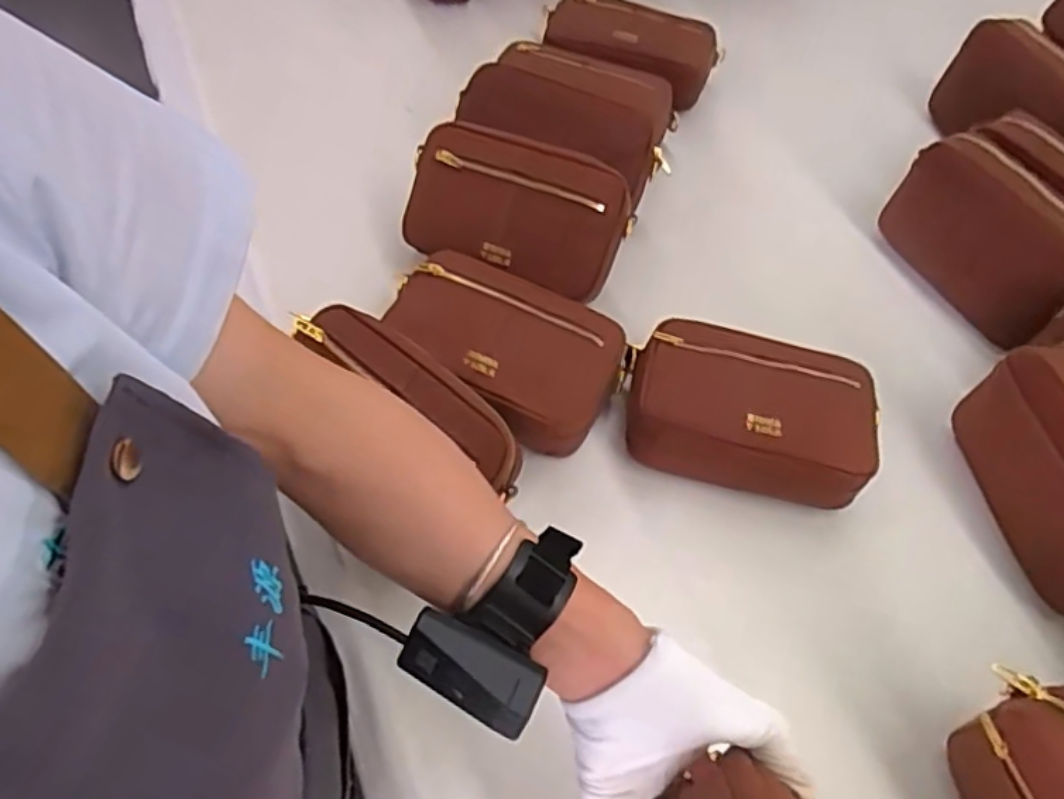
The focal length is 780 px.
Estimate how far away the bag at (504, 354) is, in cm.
66.4
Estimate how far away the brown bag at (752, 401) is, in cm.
65.2
